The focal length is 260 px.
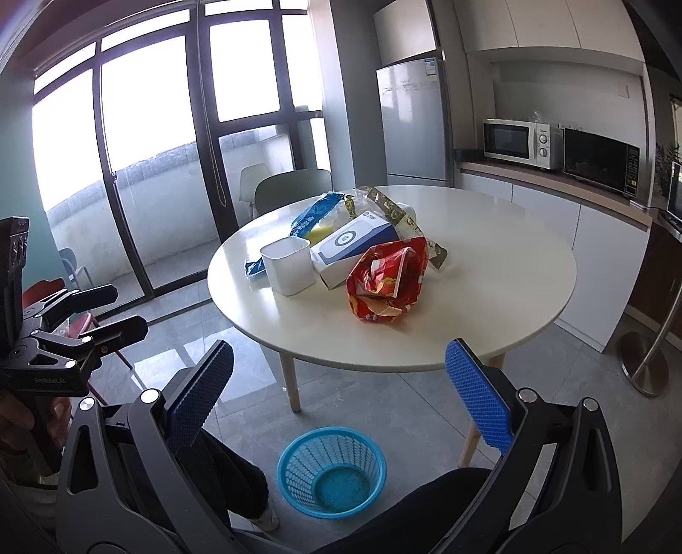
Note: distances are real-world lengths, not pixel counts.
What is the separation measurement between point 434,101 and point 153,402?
1.592 metres

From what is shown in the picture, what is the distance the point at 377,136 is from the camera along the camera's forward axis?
68.27 inches

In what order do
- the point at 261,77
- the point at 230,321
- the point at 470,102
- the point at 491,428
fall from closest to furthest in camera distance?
the point at 491,428
the point at 230,321
the point at 470,102
the point at 261,77

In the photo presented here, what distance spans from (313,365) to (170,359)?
0.848 m

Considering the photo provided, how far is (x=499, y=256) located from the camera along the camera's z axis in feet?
1.175

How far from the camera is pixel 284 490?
17.76 inches

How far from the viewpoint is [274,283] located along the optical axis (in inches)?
13.74

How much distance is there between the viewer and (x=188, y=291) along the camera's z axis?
72.61 inches

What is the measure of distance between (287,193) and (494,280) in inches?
50.97

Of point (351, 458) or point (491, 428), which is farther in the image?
point (351, 458)

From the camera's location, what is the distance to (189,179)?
1.771 meters

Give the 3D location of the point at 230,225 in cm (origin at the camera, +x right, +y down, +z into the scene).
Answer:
(-85.7, -35.2, 194.2)

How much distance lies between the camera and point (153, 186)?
1.627 m

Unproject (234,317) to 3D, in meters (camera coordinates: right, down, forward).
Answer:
(-0.134, 0.061, 0.314)

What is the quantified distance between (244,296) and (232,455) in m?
0.477

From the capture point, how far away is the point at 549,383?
76.9 cm

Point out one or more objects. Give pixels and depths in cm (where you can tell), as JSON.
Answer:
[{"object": "clear patterned wrapper", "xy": [384, 205]}, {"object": "round white table", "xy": [490, 298], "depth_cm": 27.7}, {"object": "blue wrapper", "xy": [313, 213], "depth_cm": 43.9}, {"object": "white square cup", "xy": [289, 265], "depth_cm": 32.7}, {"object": "blue mesh bin", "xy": [331, 471]}, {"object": "crumpled red bag", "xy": [386, 279], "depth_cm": 24.7}]

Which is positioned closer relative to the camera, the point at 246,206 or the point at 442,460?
the point at 442,460
